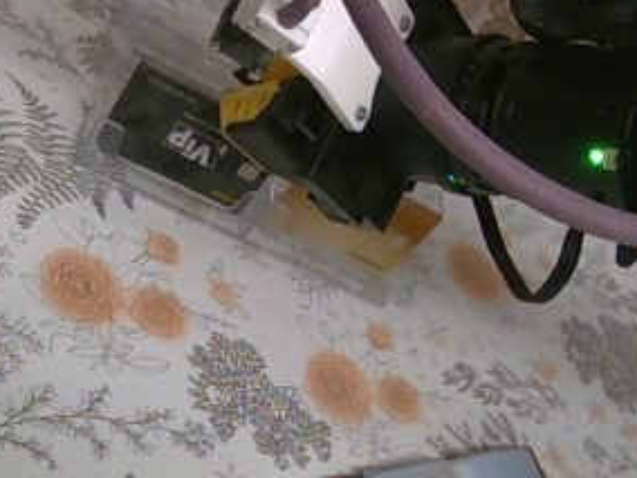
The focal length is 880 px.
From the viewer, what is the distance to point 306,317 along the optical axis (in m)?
0.474

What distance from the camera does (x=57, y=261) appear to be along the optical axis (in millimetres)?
392

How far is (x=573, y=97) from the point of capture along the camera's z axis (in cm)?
30.9

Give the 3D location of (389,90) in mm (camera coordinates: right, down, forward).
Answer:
(25, -55, 345)

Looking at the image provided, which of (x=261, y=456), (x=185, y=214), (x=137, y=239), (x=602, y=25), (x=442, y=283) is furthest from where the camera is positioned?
(x=442, y=283)

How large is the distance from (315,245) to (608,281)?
0.297 metres

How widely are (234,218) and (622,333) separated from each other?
33.6 cm

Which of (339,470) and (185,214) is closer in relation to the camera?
(339,470)

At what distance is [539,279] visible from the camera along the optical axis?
642mm

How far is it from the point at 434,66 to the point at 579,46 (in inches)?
2.03

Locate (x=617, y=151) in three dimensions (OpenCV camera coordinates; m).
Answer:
(0.093, -0.027, 0.299)

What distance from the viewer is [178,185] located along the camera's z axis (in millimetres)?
460

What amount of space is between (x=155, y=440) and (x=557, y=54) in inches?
8.58

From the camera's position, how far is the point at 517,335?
23.07 inches

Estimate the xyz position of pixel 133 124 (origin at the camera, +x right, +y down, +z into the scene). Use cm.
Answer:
(-9.4, -5.8, 43.8)

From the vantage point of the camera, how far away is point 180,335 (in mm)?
413

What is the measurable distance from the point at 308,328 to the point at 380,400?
0.178 ft

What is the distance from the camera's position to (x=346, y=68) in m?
0.338

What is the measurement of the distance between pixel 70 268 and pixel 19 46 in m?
0.140

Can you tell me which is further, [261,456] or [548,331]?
[548,331]

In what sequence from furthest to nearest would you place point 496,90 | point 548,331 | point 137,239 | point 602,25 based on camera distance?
point 548,331 → point 137,239 → point 496,90 → point 602,25

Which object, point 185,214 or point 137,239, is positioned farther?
point 185,214

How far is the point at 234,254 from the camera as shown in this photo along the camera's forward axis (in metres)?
0.469
